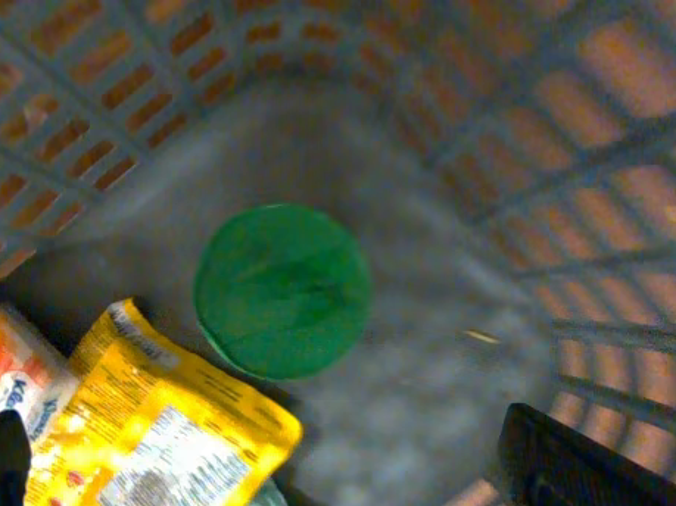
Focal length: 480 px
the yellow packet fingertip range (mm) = 162
